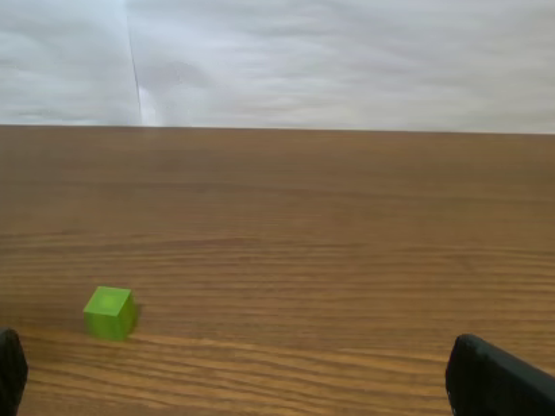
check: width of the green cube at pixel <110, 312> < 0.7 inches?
no

